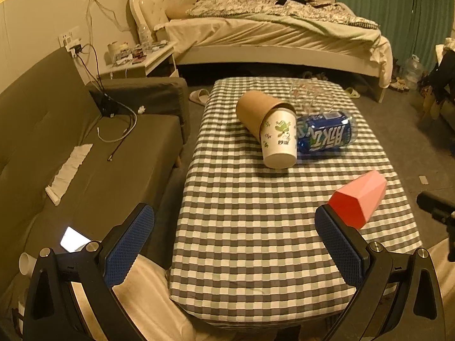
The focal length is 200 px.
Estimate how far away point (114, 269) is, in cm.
6.2
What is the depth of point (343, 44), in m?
1.154
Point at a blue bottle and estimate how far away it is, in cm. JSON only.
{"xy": [335, 129], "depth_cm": 30.1}
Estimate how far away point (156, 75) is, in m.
1.202
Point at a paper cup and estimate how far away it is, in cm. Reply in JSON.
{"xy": [279, 134], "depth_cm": 29.5}
